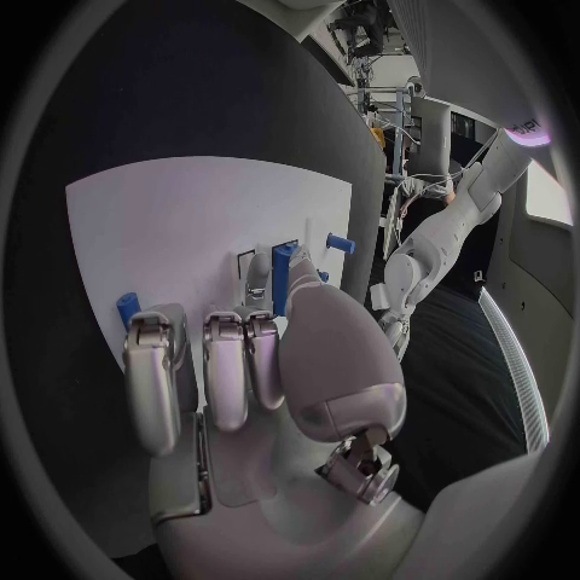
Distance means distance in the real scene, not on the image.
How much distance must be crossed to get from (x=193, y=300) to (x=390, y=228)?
1591 millimetres

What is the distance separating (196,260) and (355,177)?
34.1 cm

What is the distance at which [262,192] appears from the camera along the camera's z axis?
0.144 m

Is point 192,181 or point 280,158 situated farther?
point 280,158

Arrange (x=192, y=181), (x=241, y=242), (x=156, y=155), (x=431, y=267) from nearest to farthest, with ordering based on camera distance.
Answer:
(x=156, y=155)
(x=192, y=181)
(x=241, y=242)
(x=431, y=267)

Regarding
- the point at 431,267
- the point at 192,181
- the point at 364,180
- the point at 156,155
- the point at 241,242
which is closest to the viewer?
the point at 156,155

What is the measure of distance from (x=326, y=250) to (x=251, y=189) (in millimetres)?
162

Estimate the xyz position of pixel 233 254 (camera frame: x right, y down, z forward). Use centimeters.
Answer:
(-4.6, -2.5, 13.9)

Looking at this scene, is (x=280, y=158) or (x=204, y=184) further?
(x=280, y=158)

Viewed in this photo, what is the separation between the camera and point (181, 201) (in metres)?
0.095

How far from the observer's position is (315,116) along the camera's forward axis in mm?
169

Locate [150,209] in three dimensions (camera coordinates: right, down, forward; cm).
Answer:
(-8.9, -4.2, 8.0)

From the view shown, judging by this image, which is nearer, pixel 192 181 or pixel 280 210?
pixel 192 181

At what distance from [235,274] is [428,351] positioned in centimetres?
144.4

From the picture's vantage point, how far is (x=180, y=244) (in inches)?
4.02

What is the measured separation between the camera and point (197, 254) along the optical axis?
0.373ft

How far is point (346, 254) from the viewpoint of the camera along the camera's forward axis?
358 mm

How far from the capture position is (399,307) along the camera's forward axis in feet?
1.020

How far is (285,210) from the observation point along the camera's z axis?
0.171 m

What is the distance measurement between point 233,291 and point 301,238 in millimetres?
102

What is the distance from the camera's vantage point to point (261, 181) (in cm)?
13.9

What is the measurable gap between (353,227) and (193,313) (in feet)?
1.174

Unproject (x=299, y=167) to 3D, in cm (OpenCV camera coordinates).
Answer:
(1.6, -11.7, 17.5)
